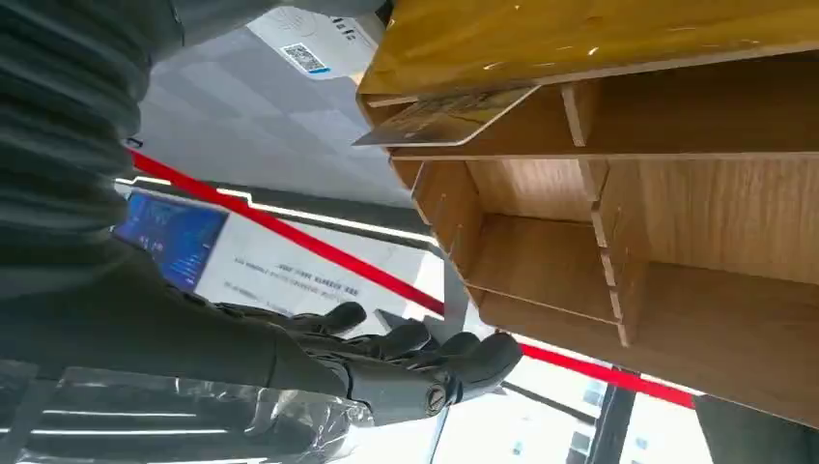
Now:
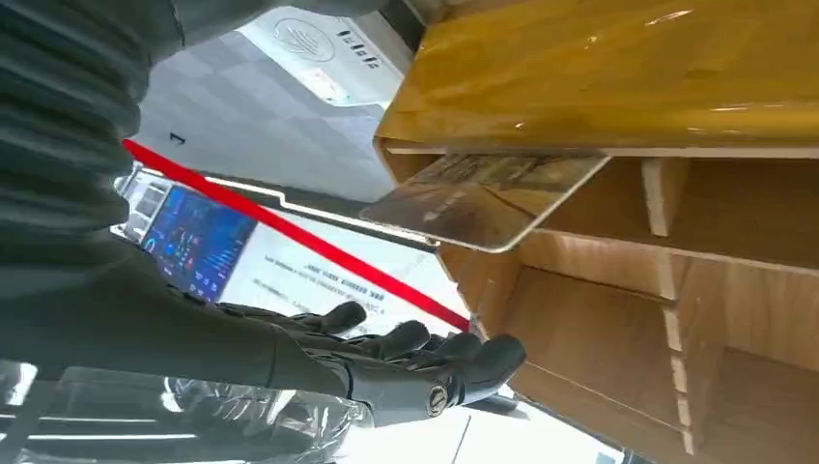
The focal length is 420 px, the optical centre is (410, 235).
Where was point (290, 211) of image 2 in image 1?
[259, 210]
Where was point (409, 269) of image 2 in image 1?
[384, 260]
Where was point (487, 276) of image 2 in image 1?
[457, 222]
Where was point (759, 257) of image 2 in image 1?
[644, 151]
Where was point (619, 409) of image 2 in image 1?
[570, 322]
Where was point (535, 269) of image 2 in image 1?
[497, 215]
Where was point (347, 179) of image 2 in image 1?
[315, 176]
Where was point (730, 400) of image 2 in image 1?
[654, 301]
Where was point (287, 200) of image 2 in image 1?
[254, 201]
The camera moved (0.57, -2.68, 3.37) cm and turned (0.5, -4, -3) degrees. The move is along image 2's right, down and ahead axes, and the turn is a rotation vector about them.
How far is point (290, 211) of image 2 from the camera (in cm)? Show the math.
Same point in image 1: (259, 210)
Lens distortion: small
With the camera's turn undone = (259, 210) rotated by (-0.5, 4, 3) degrees = (293, 207)
Parallax in y = 207 − 211 = -4 px, too small to triangulate
Estimated depth ≈ 496.2 cm
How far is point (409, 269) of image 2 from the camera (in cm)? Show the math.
Same point in image 1: (384, 260)
Lens distortion: small
With the camera's turn undone = (384, 260) rotated by (-0.5, 4, 3) degrees = (412, 263)
Parallax in y = 263 − 269 = -6 px, too small to triangulate
Estimated depth ≈ 343.8 cm
